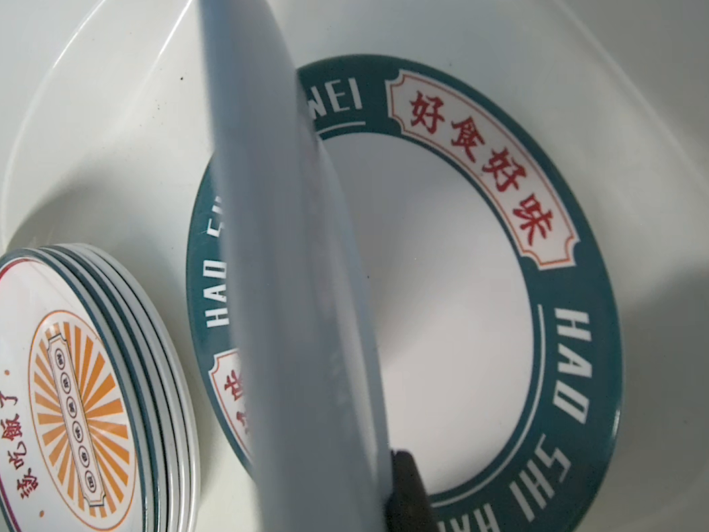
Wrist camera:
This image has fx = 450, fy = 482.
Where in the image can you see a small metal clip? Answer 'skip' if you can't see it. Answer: skip
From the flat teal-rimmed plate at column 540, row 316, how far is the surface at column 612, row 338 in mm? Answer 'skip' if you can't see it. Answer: 22 mm.
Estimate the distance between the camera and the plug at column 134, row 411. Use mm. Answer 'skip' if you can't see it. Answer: skip
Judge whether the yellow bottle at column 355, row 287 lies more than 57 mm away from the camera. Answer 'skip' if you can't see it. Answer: skip
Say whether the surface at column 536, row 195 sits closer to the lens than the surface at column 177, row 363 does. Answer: Yes.
